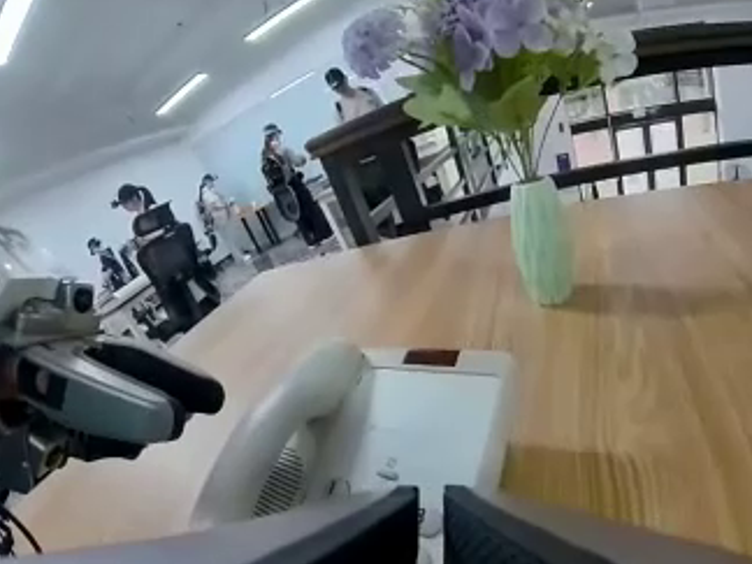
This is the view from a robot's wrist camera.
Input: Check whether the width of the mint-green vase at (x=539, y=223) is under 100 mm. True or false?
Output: true
